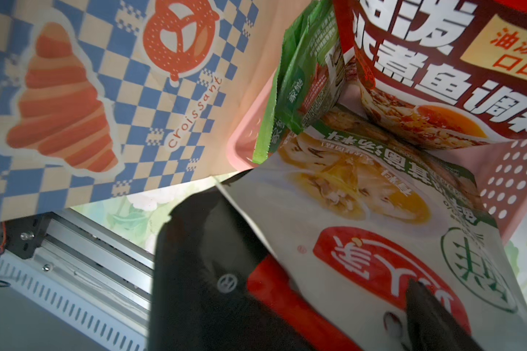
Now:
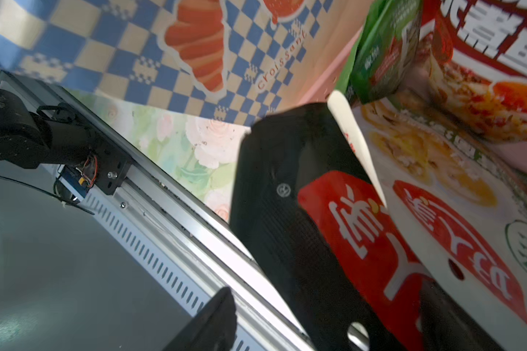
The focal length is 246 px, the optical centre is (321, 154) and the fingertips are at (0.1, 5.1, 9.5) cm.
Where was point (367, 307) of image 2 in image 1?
out of view
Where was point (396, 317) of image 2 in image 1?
out of view
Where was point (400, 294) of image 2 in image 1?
out of view
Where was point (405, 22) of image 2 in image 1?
[327, 48]
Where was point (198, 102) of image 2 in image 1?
[84, 189]
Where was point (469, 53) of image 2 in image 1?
[389, 83]
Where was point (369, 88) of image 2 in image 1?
[300, 118]
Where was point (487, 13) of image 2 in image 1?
[395, 50]
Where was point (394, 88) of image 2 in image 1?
[328, 109]
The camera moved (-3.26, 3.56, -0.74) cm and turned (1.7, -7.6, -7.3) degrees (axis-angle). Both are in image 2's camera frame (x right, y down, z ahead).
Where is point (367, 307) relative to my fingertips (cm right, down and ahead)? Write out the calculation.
In image 1: out of view, so can't triangulate
Depth ~ 8.3 cm
Right of the camera ~ 1.6 cm
Down from the camera ~ 4.8 cm
From the fingertips = (right, down, depth) - fingertips = (1.6, 4.8, 8.3) - (0.1, 5.1, 9.5) = (1.5, -0.3, -1.2) cm
If I closed now, would that point be between the fingertips? yes
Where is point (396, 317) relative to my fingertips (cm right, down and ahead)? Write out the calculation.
In image 1: out of view, so can't triangulate
Depth ~ 8.4 cm
Right of the camera ~ 2.5 cm
Down from the camera ~ 5.2 cm
From the fingertips = (right, down, depth) - fingertips = (2.5, 5.2, 8.4) - (0.1, 5.1, 9.5) = (2.4, 0.1, -1.1) cm
If I closed now, would that point be between the fingertips? maybe
